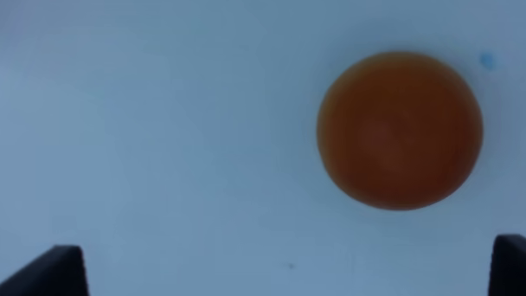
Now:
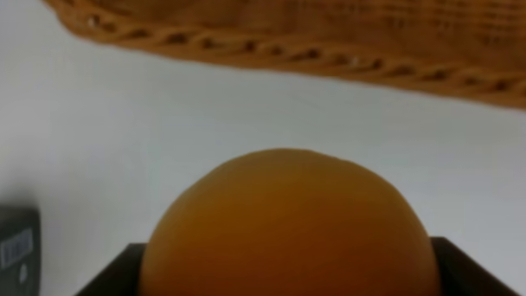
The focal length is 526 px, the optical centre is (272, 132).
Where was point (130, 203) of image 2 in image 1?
out of view
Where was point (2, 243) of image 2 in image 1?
out of view
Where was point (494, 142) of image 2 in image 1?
out of view
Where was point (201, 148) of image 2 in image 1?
out of view
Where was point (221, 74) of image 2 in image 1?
out of view
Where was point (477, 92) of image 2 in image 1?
out of view
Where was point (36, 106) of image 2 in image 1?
out of view
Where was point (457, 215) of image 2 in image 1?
out of view
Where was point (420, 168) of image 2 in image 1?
out of view
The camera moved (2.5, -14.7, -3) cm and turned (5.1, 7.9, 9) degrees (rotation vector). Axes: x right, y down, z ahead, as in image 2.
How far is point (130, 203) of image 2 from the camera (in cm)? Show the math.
In image 1: out of view, so can't triangulate
Depth ≈ 27.9 cm
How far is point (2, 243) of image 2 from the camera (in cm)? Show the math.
In image 1: out of view, so can't triangulate
Depth ≈ 23.9 cm
